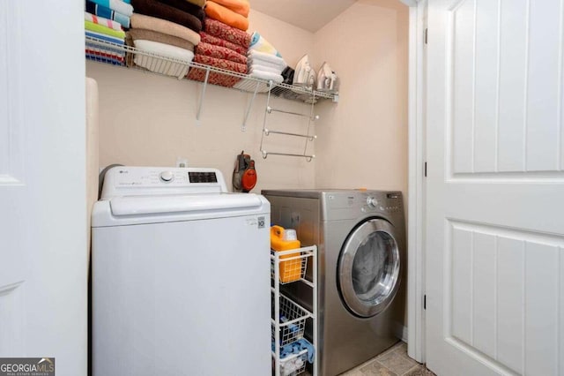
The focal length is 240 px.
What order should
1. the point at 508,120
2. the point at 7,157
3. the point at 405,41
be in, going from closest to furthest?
1. the point at 7,157
2. the point at 508,120
3. the point at 405,41

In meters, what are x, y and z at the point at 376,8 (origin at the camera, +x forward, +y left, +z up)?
(1.79, -0.71, 1.35)

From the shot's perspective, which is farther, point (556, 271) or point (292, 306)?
point (292, 306)

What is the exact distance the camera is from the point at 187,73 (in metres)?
1.63

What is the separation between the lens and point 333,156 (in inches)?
85.4

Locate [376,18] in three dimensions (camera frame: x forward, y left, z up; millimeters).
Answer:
(1792, -713, 1270)

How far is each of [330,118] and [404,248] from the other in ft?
4.19

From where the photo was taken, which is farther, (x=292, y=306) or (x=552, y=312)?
(x=292, y=306)

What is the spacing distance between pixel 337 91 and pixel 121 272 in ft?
6.56

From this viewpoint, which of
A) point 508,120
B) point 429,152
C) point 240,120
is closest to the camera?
point 508,120

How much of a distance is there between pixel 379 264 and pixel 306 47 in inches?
82.5

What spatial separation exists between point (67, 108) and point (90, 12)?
3.16 feet

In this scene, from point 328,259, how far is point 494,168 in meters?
0.87

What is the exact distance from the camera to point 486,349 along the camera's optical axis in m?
1.09

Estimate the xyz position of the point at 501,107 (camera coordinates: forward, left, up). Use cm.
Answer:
(104, -96, 35)

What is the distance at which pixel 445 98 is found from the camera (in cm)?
126

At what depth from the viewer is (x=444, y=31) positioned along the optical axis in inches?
49.4

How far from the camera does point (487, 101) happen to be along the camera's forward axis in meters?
1.09

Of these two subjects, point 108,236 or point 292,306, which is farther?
point 292,306

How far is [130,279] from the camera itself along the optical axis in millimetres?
823

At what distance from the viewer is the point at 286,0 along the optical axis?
1907 mm

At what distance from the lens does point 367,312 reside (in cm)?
140

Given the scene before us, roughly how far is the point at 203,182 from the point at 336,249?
33.9 inches
